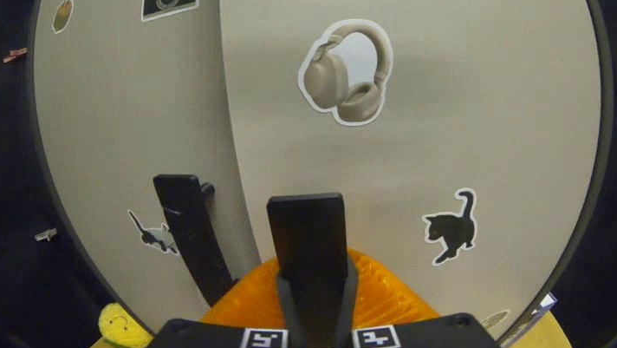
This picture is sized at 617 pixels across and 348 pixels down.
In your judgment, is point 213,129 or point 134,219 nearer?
point 213,129

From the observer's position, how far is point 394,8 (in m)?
0.106

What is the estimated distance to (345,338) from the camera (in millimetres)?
74

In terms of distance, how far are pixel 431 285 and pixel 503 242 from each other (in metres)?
0.061

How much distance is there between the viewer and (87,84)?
0.156 meters

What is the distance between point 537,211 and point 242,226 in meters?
0.205

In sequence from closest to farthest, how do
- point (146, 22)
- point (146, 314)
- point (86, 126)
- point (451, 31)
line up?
point (451, 31)
point (146, 22)
point (86, 126)
point (146, 314)

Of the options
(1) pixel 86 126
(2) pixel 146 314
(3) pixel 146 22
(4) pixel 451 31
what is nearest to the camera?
(4) pixel 451 31

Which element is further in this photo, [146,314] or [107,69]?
[146,314]

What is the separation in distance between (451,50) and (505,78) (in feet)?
0.125

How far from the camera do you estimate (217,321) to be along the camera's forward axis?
84 mm

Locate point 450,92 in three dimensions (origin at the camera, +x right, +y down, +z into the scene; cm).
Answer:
(7.2, -4.4, 12.0)

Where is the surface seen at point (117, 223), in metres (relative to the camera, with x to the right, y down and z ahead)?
(-0.173, 0.059, 0.205)

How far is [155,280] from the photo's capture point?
0.229 meters

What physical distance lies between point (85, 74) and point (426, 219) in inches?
10.75

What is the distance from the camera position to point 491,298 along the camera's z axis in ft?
0.580

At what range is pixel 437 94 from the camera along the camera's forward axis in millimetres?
121

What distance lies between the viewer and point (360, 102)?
5.01 inches

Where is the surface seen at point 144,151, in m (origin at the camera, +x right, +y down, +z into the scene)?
(-0.117, -0.014, 0.171)

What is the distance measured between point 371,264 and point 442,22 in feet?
0.461

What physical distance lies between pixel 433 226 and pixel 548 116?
106 mm

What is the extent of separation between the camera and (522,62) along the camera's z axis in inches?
4.24
